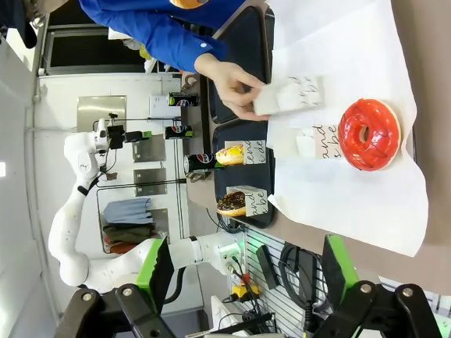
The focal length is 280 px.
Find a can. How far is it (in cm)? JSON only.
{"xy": [179, 99], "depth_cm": 98.5}
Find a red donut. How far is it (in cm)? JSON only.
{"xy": [369, 126], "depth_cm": 31.9}
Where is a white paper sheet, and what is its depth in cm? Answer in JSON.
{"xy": [335, 33], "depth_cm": 39.1}
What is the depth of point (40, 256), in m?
3.659
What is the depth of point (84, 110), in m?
4.227
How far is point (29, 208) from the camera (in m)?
3.564
